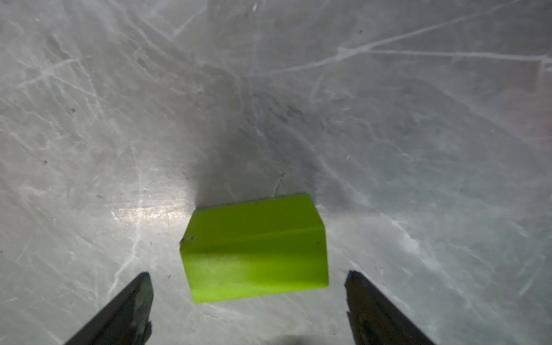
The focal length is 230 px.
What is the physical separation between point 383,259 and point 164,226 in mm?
125

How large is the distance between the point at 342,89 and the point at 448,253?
0.360 feet

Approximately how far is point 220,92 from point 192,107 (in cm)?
1.5

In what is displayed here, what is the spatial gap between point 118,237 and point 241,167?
79 mm

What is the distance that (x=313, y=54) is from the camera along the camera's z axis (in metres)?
0.099

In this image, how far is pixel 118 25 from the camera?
0.280ft

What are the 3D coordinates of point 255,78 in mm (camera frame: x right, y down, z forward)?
(-10, -40, 100)

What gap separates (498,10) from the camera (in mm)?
102

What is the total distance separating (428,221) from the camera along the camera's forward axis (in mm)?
136

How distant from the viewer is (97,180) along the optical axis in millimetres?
107

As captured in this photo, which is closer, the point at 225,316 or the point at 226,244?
the point at 226,244

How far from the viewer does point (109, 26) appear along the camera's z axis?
8.5 cm

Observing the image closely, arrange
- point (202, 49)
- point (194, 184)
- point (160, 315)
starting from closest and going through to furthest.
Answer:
1. point (202, 49)
2. point (194, 184)
3. point (160, 315)

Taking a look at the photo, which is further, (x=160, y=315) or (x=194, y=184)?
(x=160, y=315)

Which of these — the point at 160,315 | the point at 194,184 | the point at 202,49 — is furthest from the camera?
the point at 160,315

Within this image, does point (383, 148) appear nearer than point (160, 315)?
Yes

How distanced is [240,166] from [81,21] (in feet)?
0.298

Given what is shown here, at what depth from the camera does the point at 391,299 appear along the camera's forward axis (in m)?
0.154

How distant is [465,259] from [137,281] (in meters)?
0.172

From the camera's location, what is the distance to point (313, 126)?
11.0 centimetres

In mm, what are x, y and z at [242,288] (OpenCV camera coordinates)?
(-15, 46, 99)

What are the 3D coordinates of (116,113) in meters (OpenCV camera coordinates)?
(-0.075, -0.026, 0.098)

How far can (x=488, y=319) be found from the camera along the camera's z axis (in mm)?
167
